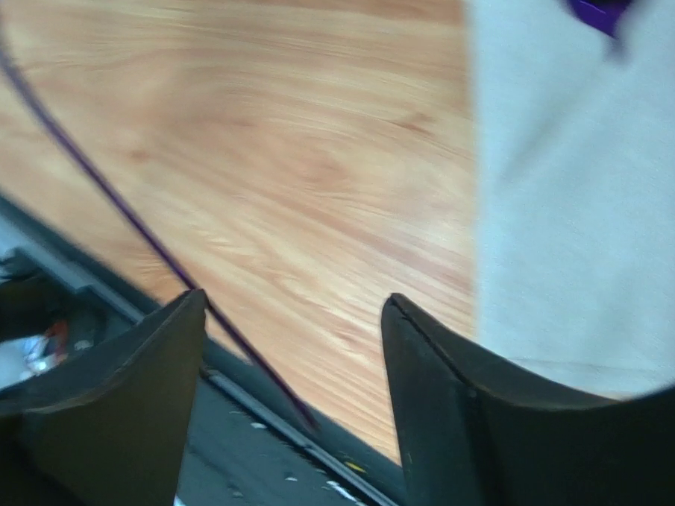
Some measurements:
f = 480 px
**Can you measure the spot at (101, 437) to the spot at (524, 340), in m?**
0.215 metres

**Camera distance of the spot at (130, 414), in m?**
0.080 metres

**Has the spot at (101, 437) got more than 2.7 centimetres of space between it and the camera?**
Yes

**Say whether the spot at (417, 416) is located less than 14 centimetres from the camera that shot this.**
Yes

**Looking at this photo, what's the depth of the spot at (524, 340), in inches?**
9.6 inches

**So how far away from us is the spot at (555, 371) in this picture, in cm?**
23.6 centimetres

